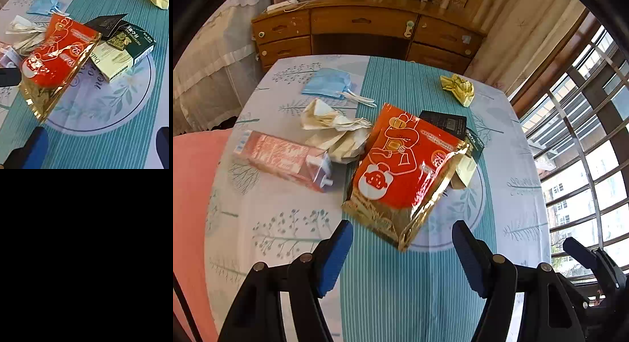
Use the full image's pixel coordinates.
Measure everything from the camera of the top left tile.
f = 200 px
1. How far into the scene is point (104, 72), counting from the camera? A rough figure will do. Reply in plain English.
The distance from the camera to point (104, 72) is 27 cm.
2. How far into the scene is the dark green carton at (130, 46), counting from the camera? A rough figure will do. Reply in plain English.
The distance from the camera to the dark green carton at (130, 46) is 27 cm.
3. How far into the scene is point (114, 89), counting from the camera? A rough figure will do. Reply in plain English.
The distance from the camera to point (114, 89) is 29 cm.
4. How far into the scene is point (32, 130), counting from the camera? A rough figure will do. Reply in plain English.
The distance from the camera to point (32, 130) is 29 cm.
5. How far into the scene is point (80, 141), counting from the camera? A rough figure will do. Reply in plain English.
The distance from the camera to point (80, 141) is 26 cm.
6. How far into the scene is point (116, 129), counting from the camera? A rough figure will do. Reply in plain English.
The distance from the camera to point (116, 129) is 25 cm.
